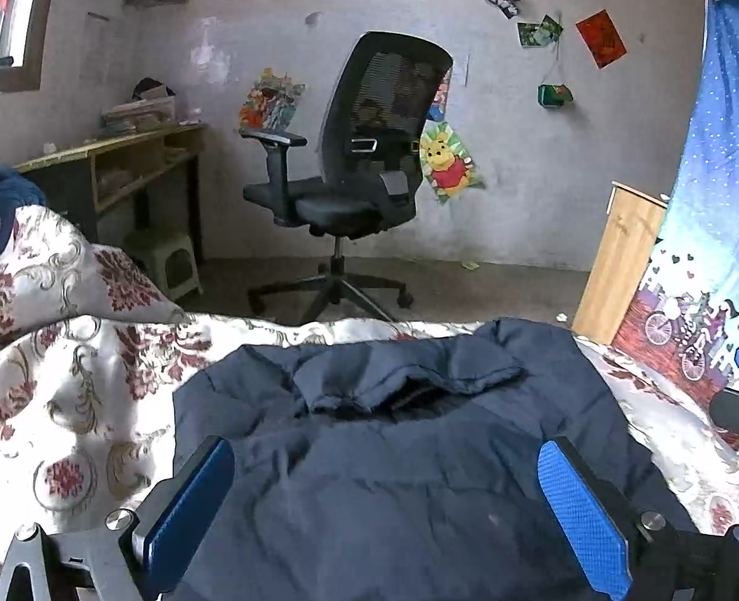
Prompt: Pixel (223, 569) is less than 500 mm from camera, true?
Response: Yes

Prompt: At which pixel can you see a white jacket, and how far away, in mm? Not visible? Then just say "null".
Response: null

Prompt: What's the z-distance of pixel (140, 491) from the camera? Answer in a sentence.
Response: From where the picture was taken, pixel (140, 491) is about 280 mm away.

